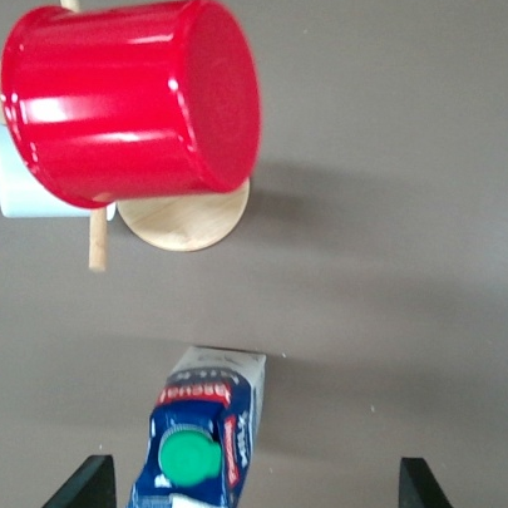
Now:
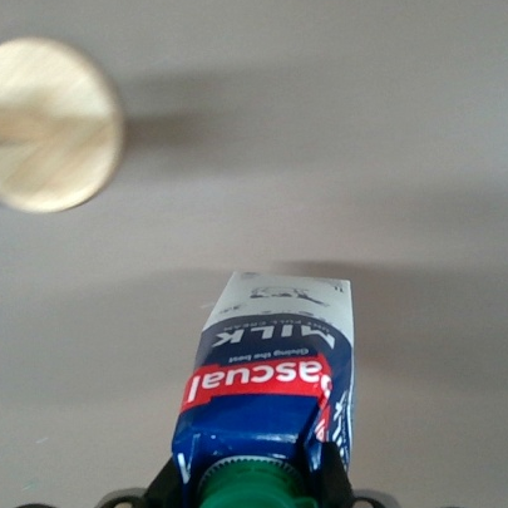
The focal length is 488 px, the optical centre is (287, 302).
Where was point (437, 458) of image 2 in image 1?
out of view
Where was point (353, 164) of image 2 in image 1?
[427, 264]
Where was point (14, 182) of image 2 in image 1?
[144, 222]
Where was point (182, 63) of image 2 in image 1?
[310, 158]
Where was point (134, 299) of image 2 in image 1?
[222, 337]
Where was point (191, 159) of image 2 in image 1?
[299, 233]
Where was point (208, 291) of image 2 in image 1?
[288, 342]
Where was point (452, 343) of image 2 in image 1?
[477, 420]
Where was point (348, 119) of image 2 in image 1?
[430, 229]
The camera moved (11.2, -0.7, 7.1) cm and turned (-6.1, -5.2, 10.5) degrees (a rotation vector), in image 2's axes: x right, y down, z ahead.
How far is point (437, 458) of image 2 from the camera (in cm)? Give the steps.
In image 1: out of view, so can't triangulate
Depth ≈ 43.0 cm
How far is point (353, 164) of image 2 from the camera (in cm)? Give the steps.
In image 1: (427, 264)
Lens distortion: small
Corrected for the turn = (427, 264) rotated by (6.1, 5.2, -10.5) degrees = (464, 179)
Parallax in x = 464 - 353 = 111 px
Pixels from centre = 464 - 287 = 177 px
Depth = (focal length * move right - pixels from centre * move ahead) / parallax = (488 * 11.2 - 177 * 7.1) / 111 = (5465.6 - 1256.7) / 111 = 4208.9 / 111 = 37.9 cm
